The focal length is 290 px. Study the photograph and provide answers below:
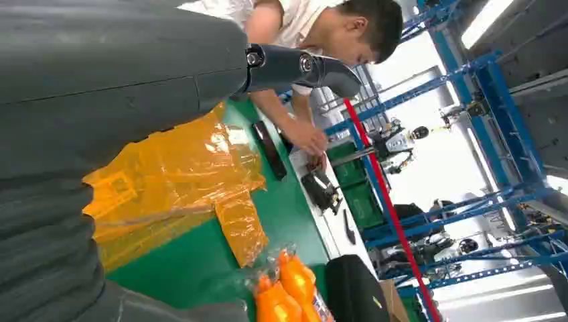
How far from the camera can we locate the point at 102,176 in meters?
0.335

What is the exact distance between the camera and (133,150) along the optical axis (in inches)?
15.37

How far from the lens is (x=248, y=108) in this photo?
0.822 m
